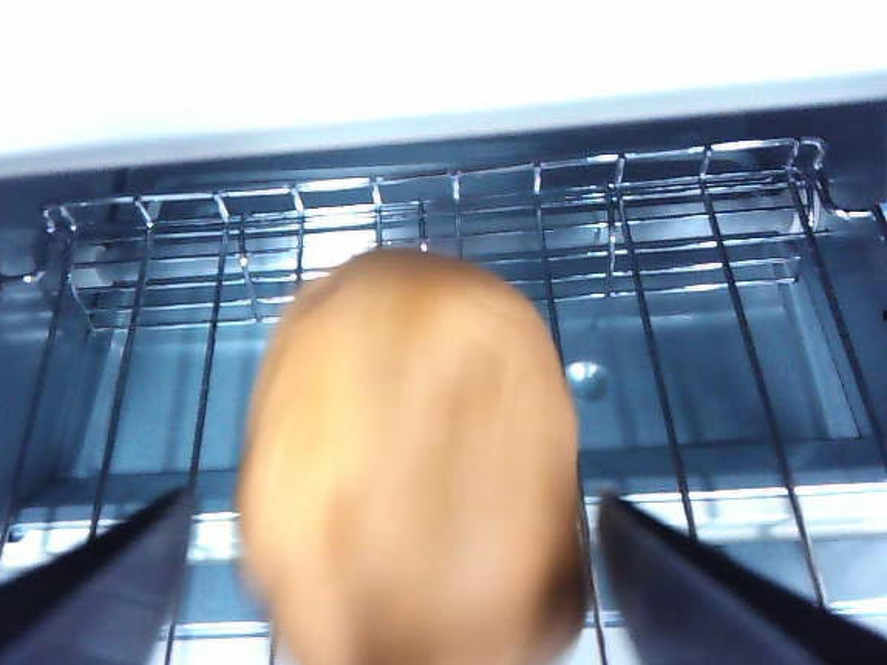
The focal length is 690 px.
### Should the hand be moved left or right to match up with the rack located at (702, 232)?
Right.

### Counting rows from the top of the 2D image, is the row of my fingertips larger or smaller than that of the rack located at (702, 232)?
Larger.

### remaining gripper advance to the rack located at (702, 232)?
13.6 cm.

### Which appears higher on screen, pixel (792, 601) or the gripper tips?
The gripper tips.

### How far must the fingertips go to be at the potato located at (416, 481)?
5.6 cm.

